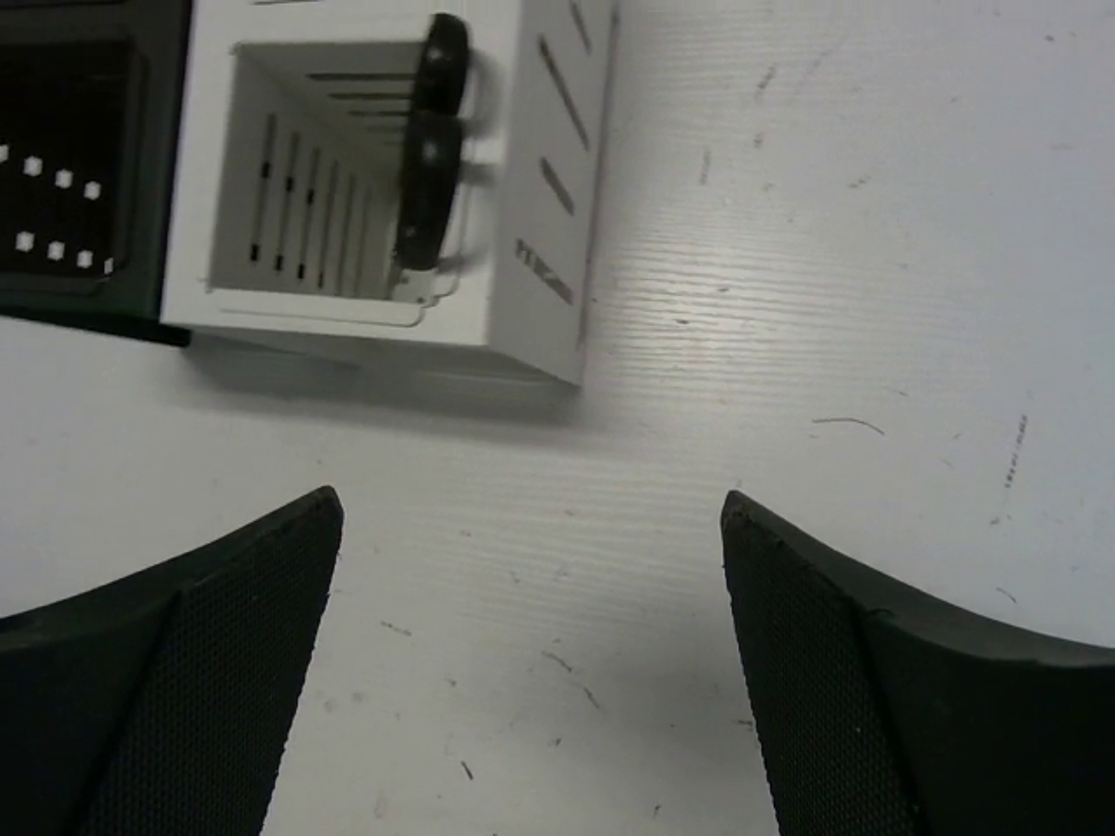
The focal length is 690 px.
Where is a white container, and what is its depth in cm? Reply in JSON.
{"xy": [297, 86], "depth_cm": 22.3}
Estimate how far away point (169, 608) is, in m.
0.084
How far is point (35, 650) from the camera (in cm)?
6.3
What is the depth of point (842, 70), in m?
0.287
